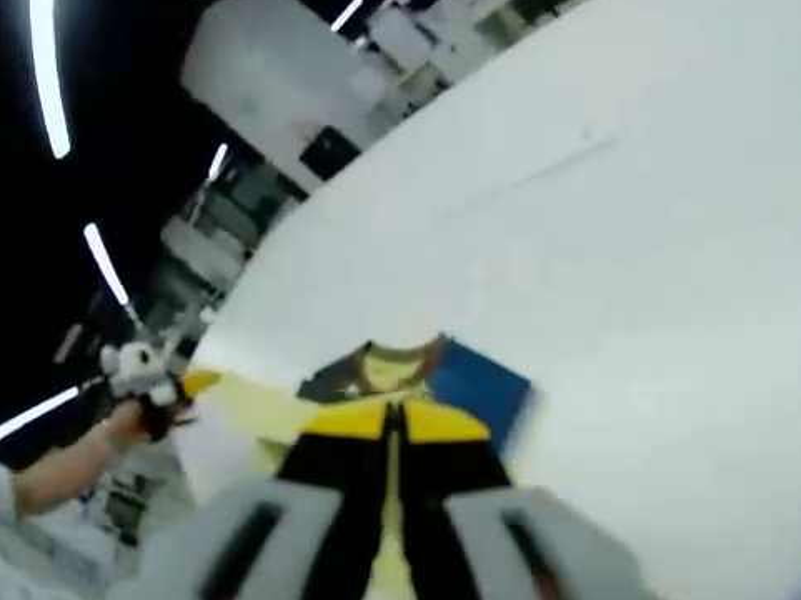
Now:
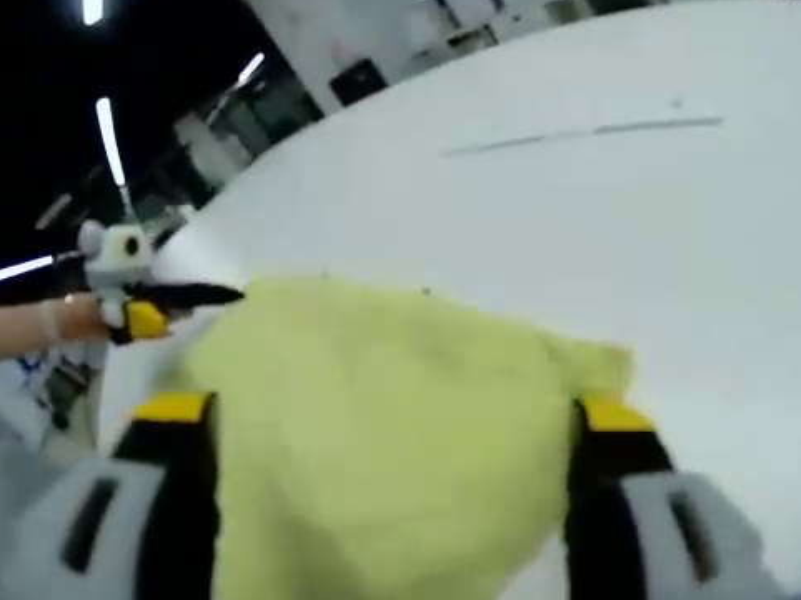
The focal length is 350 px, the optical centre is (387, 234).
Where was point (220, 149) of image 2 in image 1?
[212, 245]
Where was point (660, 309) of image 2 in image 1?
[584, 300]
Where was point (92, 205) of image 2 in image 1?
[103, 330]
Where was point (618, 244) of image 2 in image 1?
[554, 266]
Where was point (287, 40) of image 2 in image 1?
[248, 128]
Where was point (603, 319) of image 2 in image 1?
[551, 316]
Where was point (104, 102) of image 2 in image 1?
[91, 228]
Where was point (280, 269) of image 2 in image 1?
[330, 345]
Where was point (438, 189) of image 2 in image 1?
[431, 254]
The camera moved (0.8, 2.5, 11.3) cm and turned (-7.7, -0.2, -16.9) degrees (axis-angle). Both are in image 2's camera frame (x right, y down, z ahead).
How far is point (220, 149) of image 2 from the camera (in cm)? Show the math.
Same point in image 1: (212, 245)
Lens distortion: too large to triangulate
Depth by eye: about 520.2 cm
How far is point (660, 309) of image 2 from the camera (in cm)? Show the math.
Same point in image 1: (584, 300)
Lens distortion: too large to triangulate
Depth by eye: about 11.7 cm
